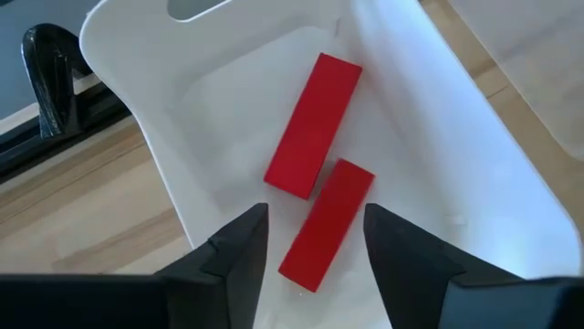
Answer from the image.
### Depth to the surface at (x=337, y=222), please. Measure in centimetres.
roughly 17.4 cm

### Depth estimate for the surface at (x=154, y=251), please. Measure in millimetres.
roughly 195 mm

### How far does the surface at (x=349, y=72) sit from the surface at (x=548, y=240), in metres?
roughly 0.133 m

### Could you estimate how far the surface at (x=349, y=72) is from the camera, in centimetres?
roughly 18.9 cm

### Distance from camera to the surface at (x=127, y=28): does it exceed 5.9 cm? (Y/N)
Y

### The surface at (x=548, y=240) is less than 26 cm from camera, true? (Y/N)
Y

